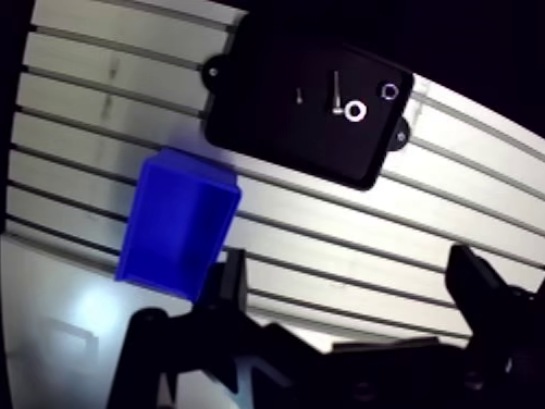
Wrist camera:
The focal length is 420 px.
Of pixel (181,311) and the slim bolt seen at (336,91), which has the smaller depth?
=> That's the slim bolt seen at (336,91).
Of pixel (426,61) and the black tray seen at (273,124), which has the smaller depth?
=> That's the black tray seen at (273,124).
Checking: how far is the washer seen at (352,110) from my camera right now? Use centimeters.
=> 45.0 centimeters.
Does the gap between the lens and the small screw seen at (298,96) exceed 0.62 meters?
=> nope
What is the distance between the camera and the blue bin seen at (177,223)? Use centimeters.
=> About 49.4 centimeters.
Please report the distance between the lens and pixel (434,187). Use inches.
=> Somewhere near 19.5 inches.
